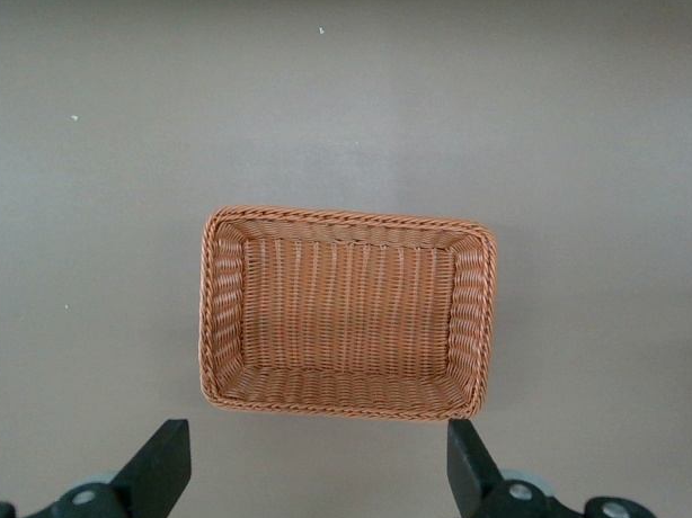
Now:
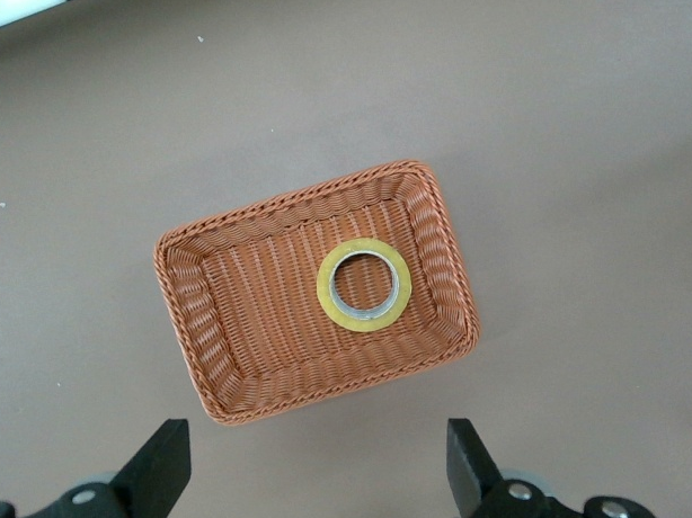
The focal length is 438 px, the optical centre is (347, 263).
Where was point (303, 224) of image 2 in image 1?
[354, 243]
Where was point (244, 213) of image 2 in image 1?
[306, 216]
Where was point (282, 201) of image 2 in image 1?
[346, 218]
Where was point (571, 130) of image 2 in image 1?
[634, 246]
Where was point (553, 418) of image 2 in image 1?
hidden
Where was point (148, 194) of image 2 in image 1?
[217, 159]
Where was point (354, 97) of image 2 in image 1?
[445, 140]
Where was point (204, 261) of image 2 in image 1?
[247, 243]
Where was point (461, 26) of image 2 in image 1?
[570, 111]
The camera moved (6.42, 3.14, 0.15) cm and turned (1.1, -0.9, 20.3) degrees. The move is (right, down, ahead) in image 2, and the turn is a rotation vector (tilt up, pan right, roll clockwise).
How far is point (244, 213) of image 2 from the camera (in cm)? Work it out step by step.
Match in image 1: (306, 216)
Lens distortion: small
Without the rotation = (306, 216) rotated by (-1.1, 0.9, -20.3) degrees = (301, 240)
Disparity in x = 301 - 244 = 57 px
Pixels from centre = 301 - 347 = -46 px
Depth = (focal length × move right - pixels from centre × move ahead) / disparity = (438 × 6.42 - (-46) × 0.15) / 57 = (2811.96 - (-6.9)) / 57 = 2818.86 / 57 = 49.5 cm
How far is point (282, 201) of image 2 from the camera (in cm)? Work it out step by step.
Match in image 1: (346, 218)
Lens distortion: small
Without the rotation = (346, 218) rotated by (-1.1, 0.9, -20.3) degrees = (339, 228)
Disparity in x = 339 - 282 = 57 px
Pixels from centre = 339 - 347 = -8 px
Depth = (focal length × move right - pixels from centre × move ahead) / disparity = (438 × 6.42 - (-8) × 0.15) / 57 = (2811.96 - (-1.2)) / 57 = 2813.16 / 57 = 49.4 cm
